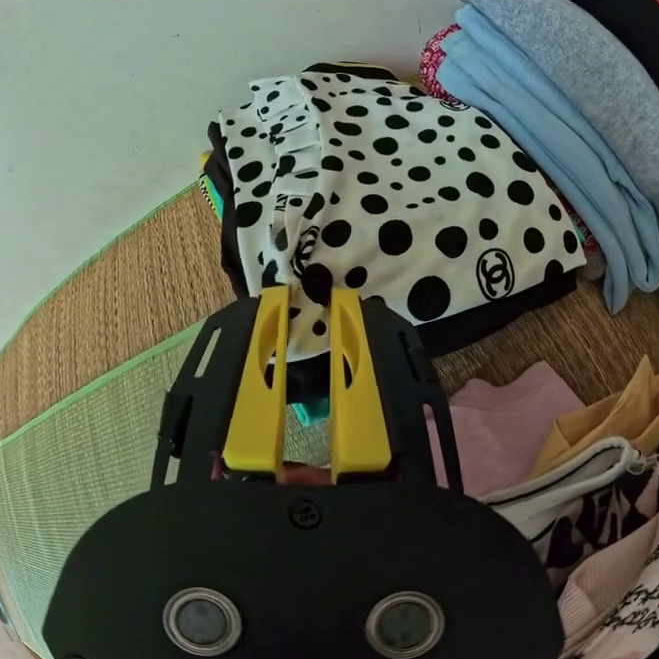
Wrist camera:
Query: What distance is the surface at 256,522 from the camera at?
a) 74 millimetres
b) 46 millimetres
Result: b
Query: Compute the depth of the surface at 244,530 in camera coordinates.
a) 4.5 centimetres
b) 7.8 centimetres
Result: a
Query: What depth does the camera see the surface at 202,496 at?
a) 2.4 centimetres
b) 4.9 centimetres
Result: b
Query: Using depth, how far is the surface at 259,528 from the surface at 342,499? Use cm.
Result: 1.7 centimetres
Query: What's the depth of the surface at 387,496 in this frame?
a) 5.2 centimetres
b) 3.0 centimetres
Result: a
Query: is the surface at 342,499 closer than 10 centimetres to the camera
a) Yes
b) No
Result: a
